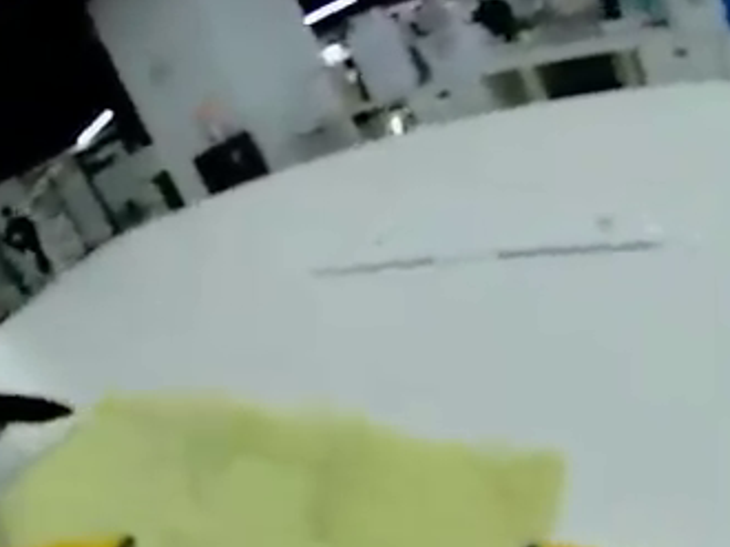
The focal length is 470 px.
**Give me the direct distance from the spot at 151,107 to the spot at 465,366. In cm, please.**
327.4

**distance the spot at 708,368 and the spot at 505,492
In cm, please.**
11.3

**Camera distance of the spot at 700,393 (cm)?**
15.7

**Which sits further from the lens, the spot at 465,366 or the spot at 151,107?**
spot at 151,107

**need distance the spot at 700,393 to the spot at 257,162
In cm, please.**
274.0

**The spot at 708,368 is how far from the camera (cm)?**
16.6

